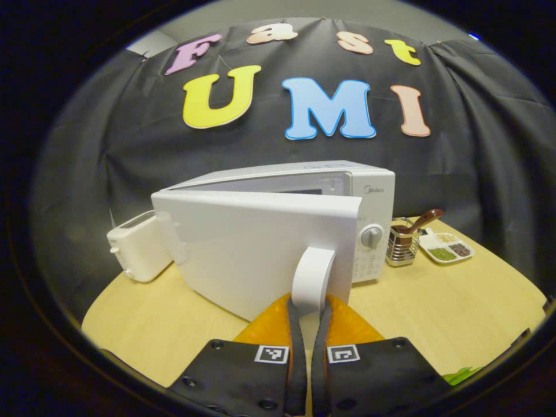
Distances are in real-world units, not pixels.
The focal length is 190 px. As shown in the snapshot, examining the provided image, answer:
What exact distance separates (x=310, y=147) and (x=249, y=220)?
0.564 m

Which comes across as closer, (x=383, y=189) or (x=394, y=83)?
(x=383, y=189)

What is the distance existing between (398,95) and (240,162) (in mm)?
774

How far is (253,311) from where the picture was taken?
225 millimetres

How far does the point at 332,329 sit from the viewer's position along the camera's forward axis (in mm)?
81

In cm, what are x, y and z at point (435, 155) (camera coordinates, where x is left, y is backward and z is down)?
(-70.1, -58.1, -28.7)

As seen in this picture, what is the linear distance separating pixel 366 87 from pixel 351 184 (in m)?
0.667

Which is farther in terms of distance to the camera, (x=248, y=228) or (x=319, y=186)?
(x=319, y=186)

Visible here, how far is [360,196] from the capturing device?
0.266m

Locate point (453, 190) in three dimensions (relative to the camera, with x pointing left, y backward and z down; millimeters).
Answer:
(-841, -592, -107)

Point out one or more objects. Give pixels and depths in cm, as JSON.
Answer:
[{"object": "handle", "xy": [310, 278], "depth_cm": 11.4}, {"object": "microwave", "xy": [363, 191], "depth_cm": 26.2}]

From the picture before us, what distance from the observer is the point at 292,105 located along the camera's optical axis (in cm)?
59.8

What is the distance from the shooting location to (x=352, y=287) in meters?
0.348

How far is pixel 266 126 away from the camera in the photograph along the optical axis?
2.036ft

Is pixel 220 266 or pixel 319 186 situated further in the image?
pixel 319 186

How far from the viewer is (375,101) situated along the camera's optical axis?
22.49 inches

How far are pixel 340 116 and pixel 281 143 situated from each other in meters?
0.258

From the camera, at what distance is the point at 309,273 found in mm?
116
